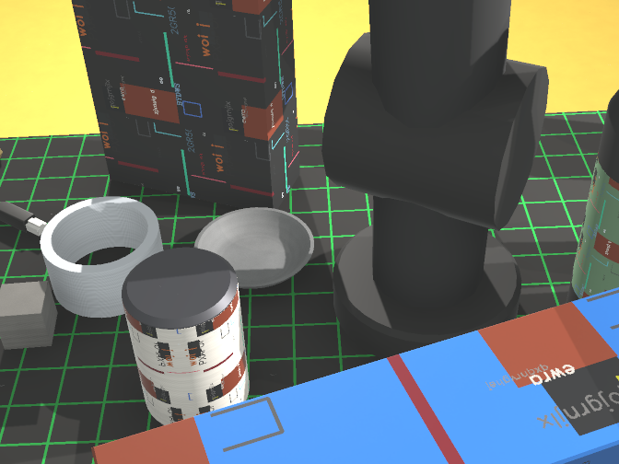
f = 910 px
the plug located at (18, 218) further from lens than the block located at (26, 315)
Reply YES or NO.

YES

Is it the surface at (533, 150) or the surface at (55, 204) that's farther from the camera?

the surface at (55, 204)

Estimate depth: the surface at (312, 391).

27.2 centimetres

